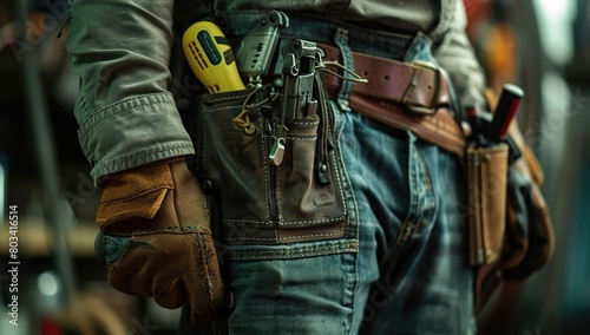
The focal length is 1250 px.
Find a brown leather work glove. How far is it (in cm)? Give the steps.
Pixel: (159, 237)
Edges: (128, 170), (200, 320)
Apparent span = √((200 − 128)² + (320 − 170)²) = 166 px
Real span ≈ 17.0 cm
Depth = focal length × real span / apparent span = 1250 × 17.0 / 166 = 128.0 cm
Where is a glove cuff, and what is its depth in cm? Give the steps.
Pixel: (152, 201)
Edges: (99, 205), (203, 198)
Apparent span = √((203 − 99)² + (205 − 198)²) = 104 px
Real span ≈ 10.6 cm
Depth = focal length × real span / apparent span = 1250 × 10.6 / 104 = 127.4 cm
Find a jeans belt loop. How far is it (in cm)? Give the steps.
Pixel: (348, 65)
Edges: (342, 28), (346, 111)
Apparent span = √((346 − 342)² + (111 − 28)²) = 83 px
Real span ≈ 9.1 cm
Depth = focal length × real span / apparent span = 1250 × 9.1 / 83 = 137.0 cm
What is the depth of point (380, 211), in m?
1.372
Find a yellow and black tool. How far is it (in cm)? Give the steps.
Pixel: (211, 58)
Edges: (192, 25), (230, 90)
Apparent span = √((230 − 192)² + (90 − 25)²) = 75 px
Real span ≈ 8.1 cm
Depth = focal length × real span / apparent span = 1250 × 8.1 / 75 = 135.0 cm
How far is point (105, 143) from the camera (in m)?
1.269
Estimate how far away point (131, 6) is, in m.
1.299
